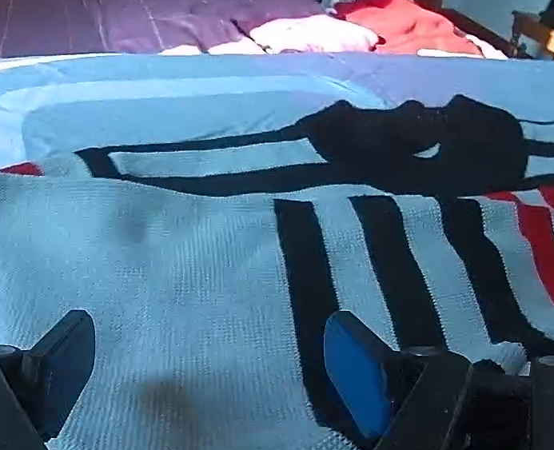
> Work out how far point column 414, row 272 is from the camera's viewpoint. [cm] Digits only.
23.1
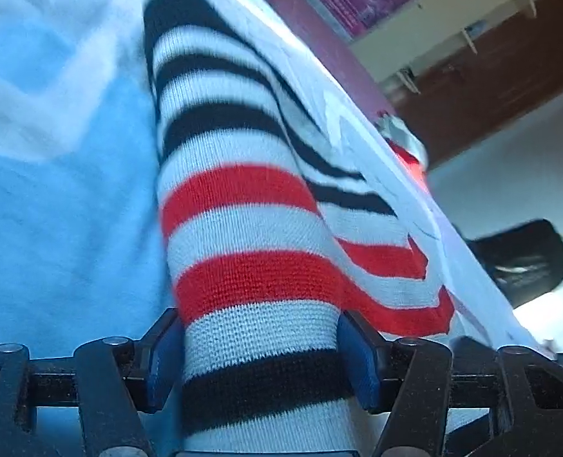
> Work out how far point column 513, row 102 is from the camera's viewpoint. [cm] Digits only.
348.5
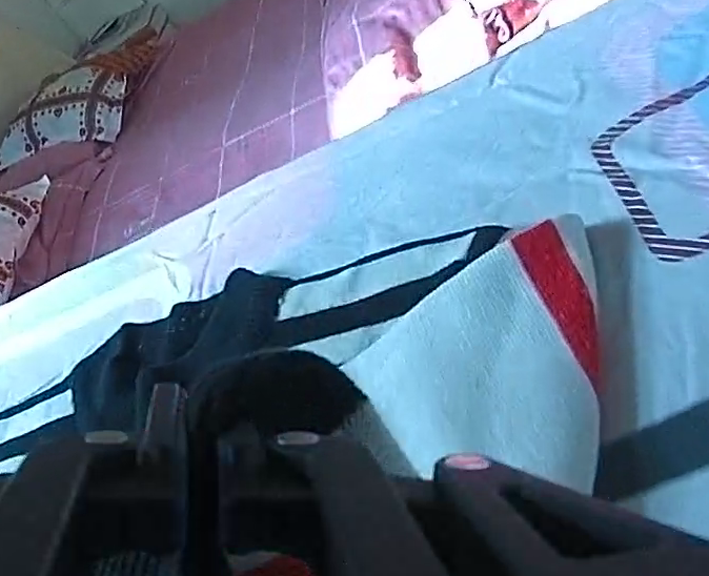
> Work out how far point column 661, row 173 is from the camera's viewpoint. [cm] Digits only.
32.9
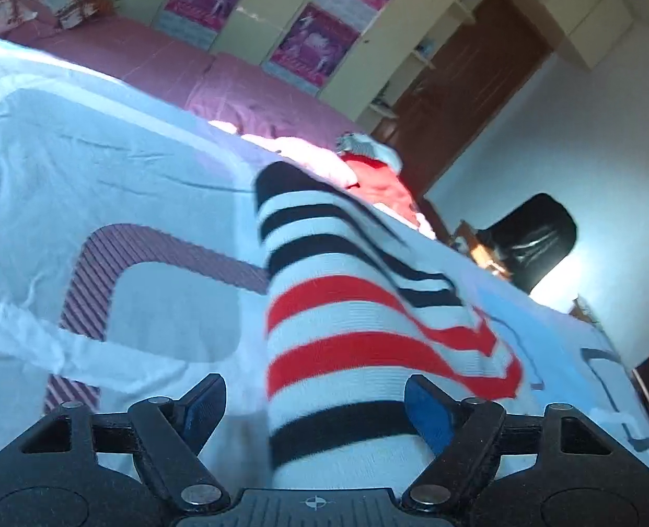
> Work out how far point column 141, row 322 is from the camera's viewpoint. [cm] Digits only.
16.3
